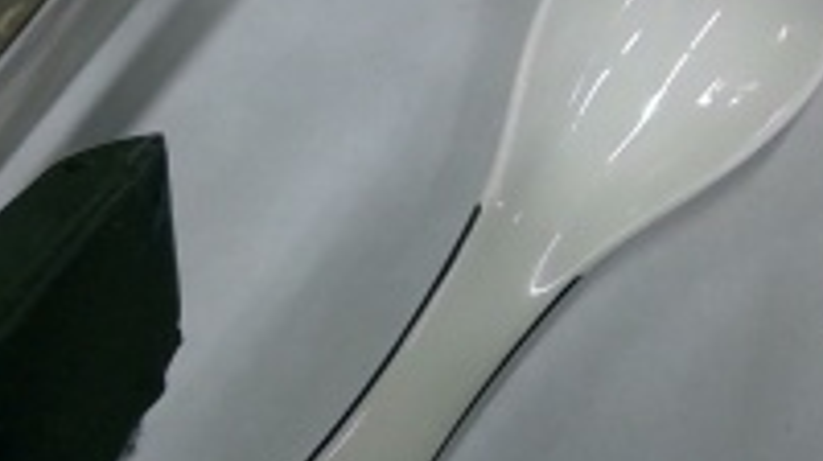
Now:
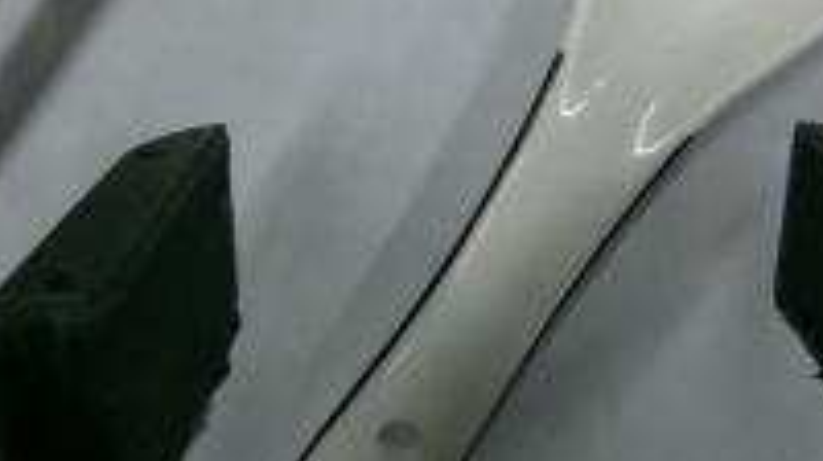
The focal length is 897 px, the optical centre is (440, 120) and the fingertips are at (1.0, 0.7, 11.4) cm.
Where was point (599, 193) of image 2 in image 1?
[504, 320]
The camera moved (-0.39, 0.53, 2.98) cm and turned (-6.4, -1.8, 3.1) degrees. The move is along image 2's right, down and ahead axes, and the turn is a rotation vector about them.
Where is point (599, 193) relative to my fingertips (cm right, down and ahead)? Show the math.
In image 1: (504, 320)
Lens distortion: small
With the camera's turn undone = (504, 320) rotated by (6.4, 1.8, -3.1) degrees = (539, 213)
Parallax in x = 539 − 599 = -60 px
Pixels from centre = 539 − 440 = 99 px
Depth = (focal length × move right − pixels from centre × move ahead) ÷ parallax = (897 × (-0.39) − 99 × 2.98) ÷ (-60) = (-349.83 − 295.02) ÷ (-60) = -644.85 ÷ (-60) = 10.7 cm
Right of the camera = (x − centre x) × depth ÷ focal length = (599 − 440) × 10.7 ÷ 897 = 1.9 cm
Down from the camera = (y − centre y) × depth ÷ focal length = (193 − 120) × 10.7 ÷ 897 = 0.9 cm
Offset = (right, down, depth) − fingertips = (1.9, 0.9, 10.7) − (1.0, 0.7, 11.4) = (0.9, 0.2, -0.7) cm
Between the fingers? yes
